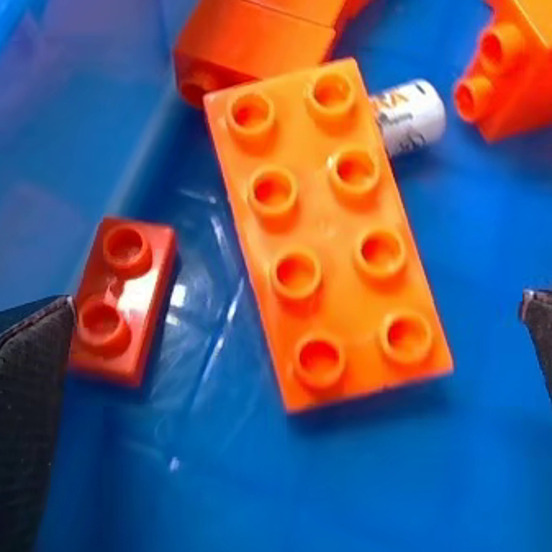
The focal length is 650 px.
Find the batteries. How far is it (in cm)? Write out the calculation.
Pixel: (407, 113)
Opposite edges: (401, 84), (422, 146)
Apparent size = sqrt((422 - 401)**2 + (146 - 84)**2) = 65 px
Real size ~ 1.3 cm
Depth = focal length * real size / apparent size = 650 * 1.3 / 65 = 13.0 cm
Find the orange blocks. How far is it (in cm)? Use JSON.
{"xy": [330, 235], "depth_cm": 11.1}
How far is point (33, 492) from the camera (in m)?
0.08
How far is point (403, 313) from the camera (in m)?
0.10
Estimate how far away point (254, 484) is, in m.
0.11
